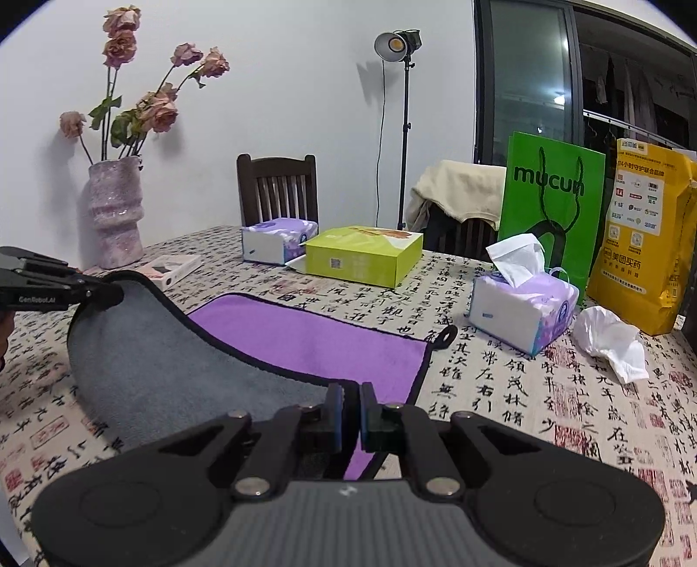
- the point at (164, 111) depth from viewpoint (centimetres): 43
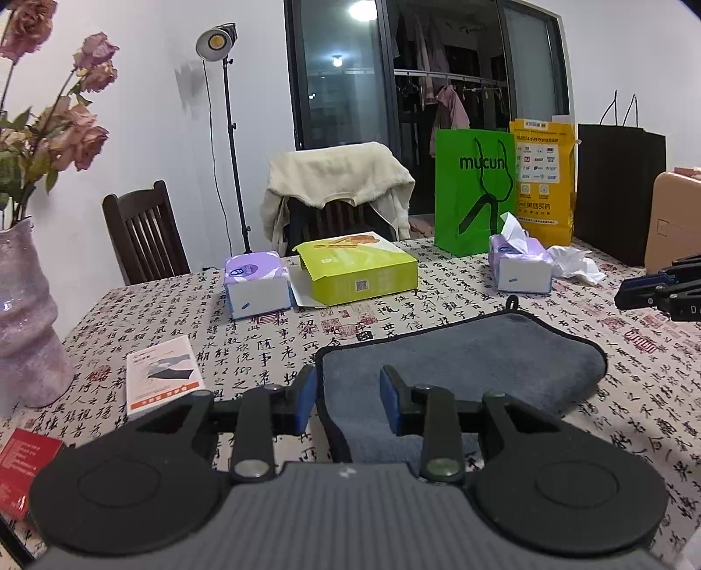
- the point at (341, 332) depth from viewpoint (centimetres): 45
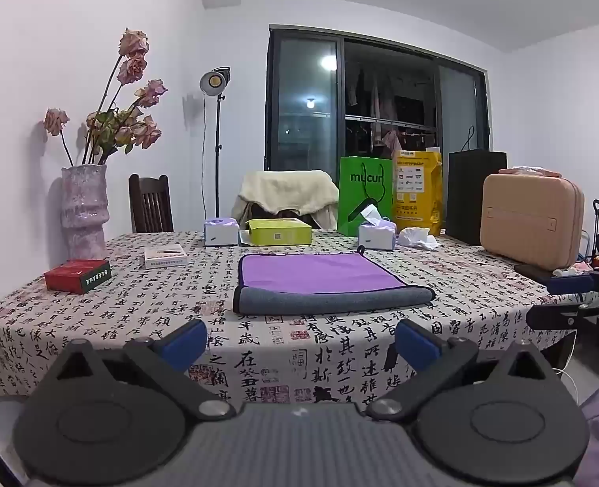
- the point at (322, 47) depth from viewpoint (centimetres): 230
